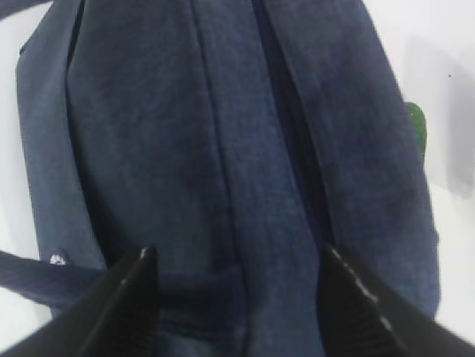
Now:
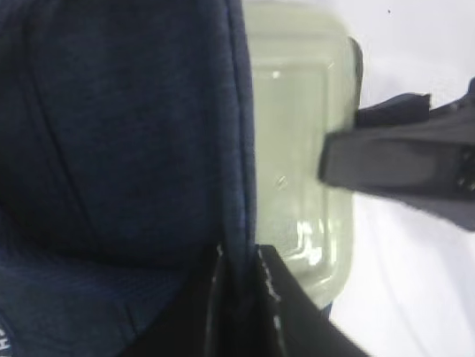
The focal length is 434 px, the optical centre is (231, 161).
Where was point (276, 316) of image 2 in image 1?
on the gripper
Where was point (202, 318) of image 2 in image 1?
on the gripper
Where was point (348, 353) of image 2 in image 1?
on the gripper
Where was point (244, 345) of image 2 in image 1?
on the gripper
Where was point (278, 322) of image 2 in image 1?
on the gripper
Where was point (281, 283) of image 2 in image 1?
on the gripper
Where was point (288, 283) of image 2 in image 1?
on the gripper
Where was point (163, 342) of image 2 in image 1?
on the gripper
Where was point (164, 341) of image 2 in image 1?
on the gripper
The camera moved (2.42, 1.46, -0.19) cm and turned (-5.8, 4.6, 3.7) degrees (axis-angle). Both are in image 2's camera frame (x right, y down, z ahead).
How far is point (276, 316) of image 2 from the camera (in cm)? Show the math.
In image 1: it moves with the camera, so can't triangulate
Depth by eye ≈ 8.1 cm
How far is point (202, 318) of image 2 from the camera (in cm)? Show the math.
In image 1: it moves with the camera, so can't triangulate
Depth by eye ≈ 8.1 cm
